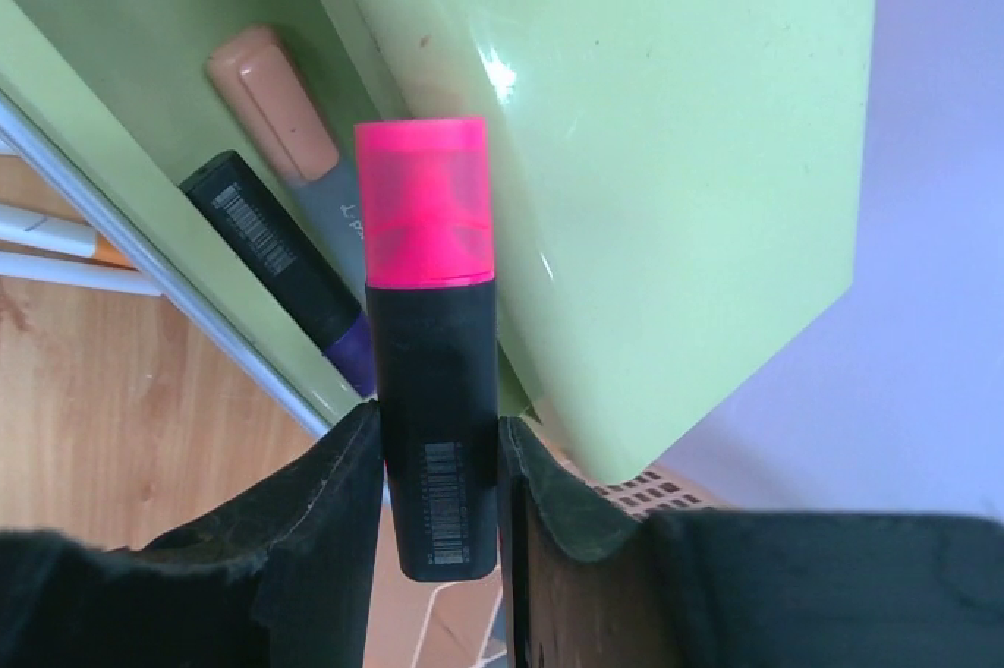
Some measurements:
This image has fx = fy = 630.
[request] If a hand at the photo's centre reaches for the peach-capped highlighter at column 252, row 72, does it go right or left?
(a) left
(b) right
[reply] a
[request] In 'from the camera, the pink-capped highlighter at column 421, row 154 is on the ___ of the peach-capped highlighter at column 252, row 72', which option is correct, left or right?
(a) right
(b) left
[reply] a
